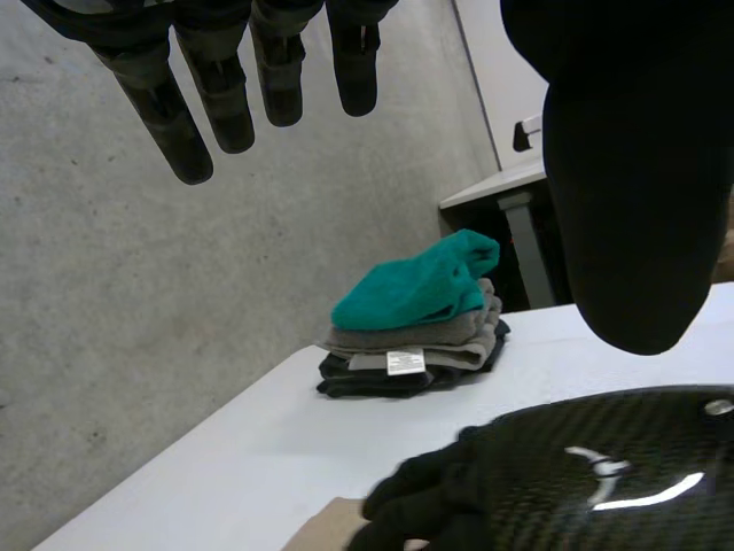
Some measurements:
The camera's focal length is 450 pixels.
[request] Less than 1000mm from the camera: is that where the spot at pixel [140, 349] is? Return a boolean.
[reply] true
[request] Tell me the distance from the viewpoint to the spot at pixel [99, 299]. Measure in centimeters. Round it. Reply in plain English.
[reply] In this image, the depth of the spot at pixel [99, 299] is roughly 65cm.
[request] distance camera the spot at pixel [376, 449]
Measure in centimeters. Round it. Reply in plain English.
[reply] The camera is separated from the spot at pixel [376, 449] by 48cm.
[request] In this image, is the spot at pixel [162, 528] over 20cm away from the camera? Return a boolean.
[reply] true
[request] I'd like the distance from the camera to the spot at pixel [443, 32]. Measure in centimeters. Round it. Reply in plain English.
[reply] The spot at pixel [443, 32] is at a depth of 227cm.
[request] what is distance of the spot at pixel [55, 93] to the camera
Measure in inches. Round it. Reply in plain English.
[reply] Along the camera's viewing axis, the spot at pixel [55, 93] is 25in out.
